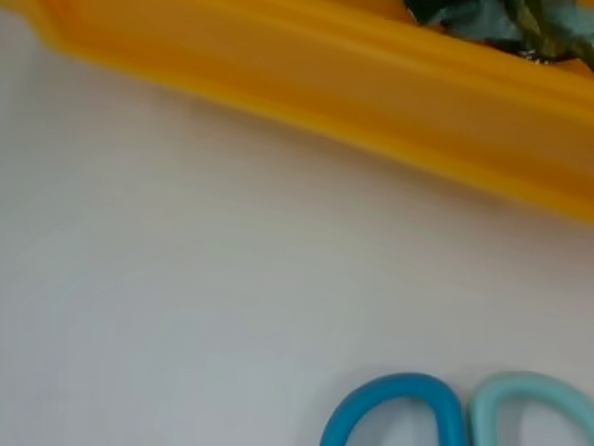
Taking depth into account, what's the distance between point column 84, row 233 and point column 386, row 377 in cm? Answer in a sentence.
Point column 84, row 233 and point column 386, row 377 sit about 6.3 centimeters from each other.
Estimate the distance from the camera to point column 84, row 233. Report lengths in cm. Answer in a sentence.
Measured from the camera, point column 84, row 233 is 21.3 centimeters away.
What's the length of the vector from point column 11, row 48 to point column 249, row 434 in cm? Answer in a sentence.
Taking depth into account, point column 11, row 48 and point column 249, row 434 are 9.2 centimeters apart.
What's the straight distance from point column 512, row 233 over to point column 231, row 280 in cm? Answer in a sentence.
The straight-line distance between point column 512, row 233 and point column 231, row 280 is 5.4 centimeters.
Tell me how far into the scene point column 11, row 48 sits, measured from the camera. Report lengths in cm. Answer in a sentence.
In this image, the depth of point column 11, row 48 is roughly 22.4 centimeters.
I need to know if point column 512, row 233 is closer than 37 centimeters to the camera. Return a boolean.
True
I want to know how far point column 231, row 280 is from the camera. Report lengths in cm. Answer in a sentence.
The distance between the lens and point column 231, row 280 is 21.1 centimeters.
